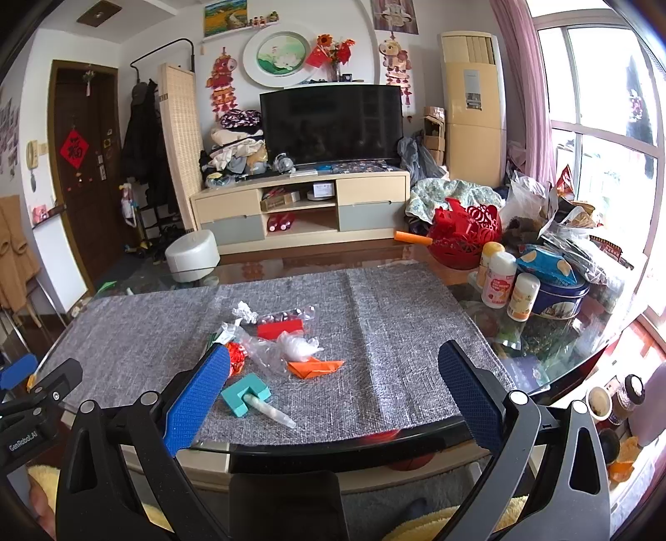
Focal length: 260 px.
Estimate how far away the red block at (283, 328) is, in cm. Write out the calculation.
Actual size ≈ 7.9 cm
Endpoints: (257, 333), (303, 326)
Size in the image = √((303 − 257)² + (333 − 326)²) = 47 px
Depth = focal length × actual size ÷ size in the image = 260 × 7.9 ÷ 47 = 43.7 cm
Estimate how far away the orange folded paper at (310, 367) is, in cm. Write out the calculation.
Actual size ≈ 7.7 cm
Endpoints: (290, 372), (343, 361)
Size in the image = √((343 − 290)² + (372 − 361)²) = 54 px
Depth = focal length × actual size ÷ size in the image = 260 × 7.7 ÷ 54 = 37.1 cm
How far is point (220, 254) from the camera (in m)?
1.70
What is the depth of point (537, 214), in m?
0.49
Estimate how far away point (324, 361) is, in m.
0.37
